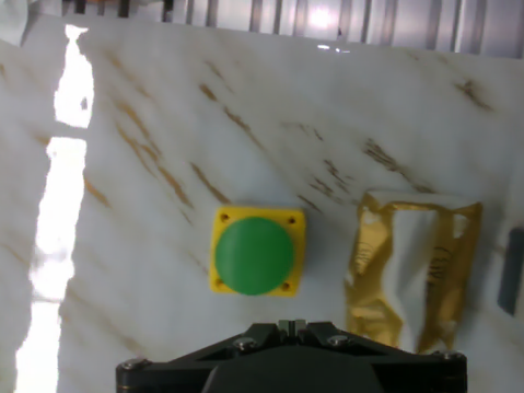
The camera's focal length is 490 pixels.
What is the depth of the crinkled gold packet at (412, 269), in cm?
40.3
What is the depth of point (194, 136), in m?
0.453
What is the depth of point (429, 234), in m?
0.381
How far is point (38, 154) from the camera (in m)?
0.458
